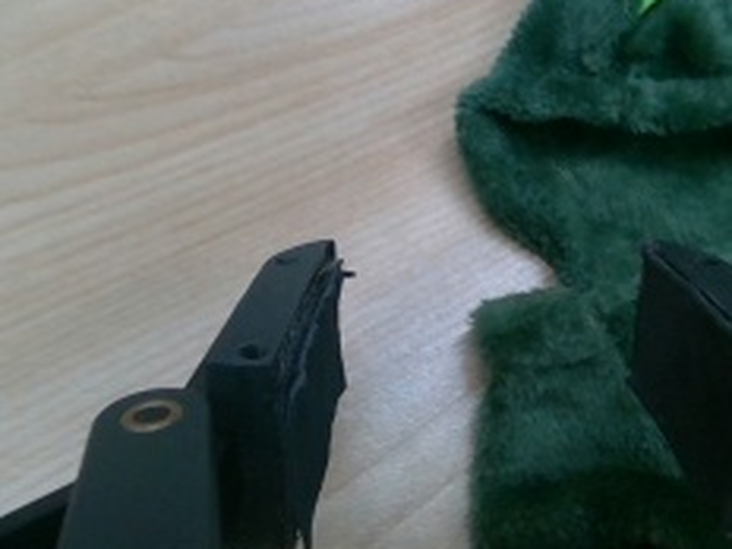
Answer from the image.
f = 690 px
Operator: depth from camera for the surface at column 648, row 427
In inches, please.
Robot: 4.0 in, roughly.
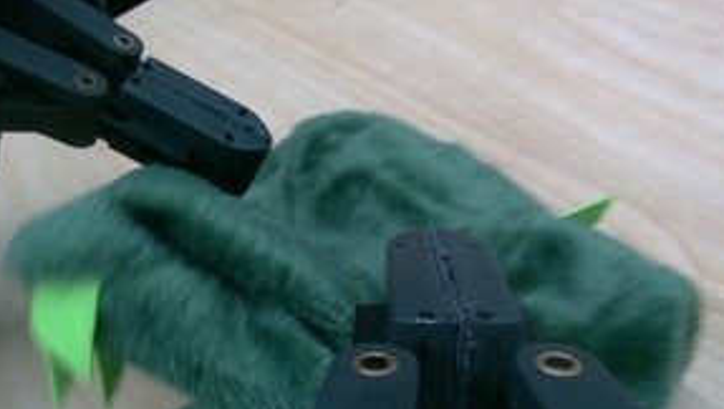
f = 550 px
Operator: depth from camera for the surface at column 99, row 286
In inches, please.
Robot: 5.5 in, roughly.
